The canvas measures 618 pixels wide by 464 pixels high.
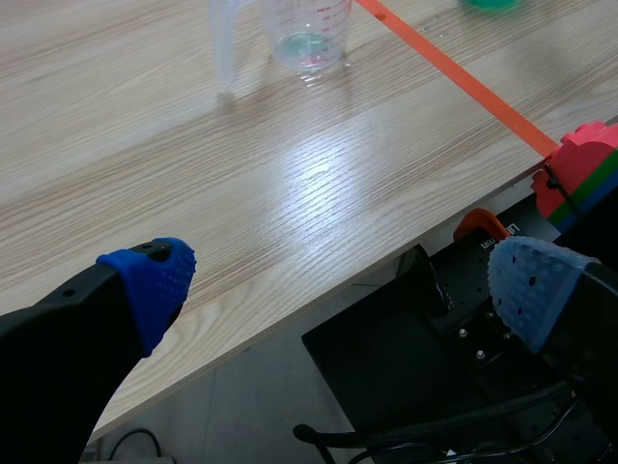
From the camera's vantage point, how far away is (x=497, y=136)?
317 millimetres

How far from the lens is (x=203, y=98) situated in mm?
349

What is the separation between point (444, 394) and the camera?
433 millimetres

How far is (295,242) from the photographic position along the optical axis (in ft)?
0.908

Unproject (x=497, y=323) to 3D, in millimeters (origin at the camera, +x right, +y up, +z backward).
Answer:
(222, -100, -452)

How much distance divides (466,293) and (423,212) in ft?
0.794

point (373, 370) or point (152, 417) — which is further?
point (152, 417)

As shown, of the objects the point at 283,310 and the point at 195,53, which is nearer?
the point at 283,310

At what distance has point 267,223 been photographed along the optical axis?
0.933ft

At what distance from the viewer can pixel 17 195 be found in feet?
0.993

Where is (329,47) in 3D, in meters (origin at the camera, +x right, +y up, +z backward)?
(0.016, 0.175, -0.343)

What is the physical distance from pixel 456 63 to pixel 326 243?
0.753 ft

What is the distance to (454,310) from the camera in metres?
0.473

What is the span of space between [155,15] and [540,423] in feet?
1.992

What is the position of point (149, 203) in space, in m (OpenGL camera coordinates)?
(-0.128, 0.029, -0.296)

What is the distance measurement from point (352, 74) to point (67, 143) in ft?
0.865

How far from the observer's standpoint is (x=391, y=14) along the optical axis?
0.398 meters

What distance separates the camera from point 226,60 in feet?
1.078

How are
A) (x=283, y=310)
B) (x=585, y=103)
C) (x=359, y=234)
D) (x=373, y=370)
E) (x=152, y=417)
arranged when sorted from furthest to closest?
1. (x=152, y=417)
2. (x=373, y=370)
3. (x=585, y=103)
4. (x=359, y=234)
5. (x=283, y=310)

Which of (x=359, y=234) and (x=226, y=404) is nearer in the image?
(x=359, y=234)

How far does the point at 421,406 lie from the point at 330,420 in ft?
1.653

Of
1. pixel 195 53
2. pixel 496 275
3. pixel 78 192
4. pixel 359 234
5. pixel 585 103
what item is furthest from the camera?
pixel 195 53

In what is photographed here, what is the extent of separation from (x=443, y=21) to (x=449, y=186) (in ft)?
0.685
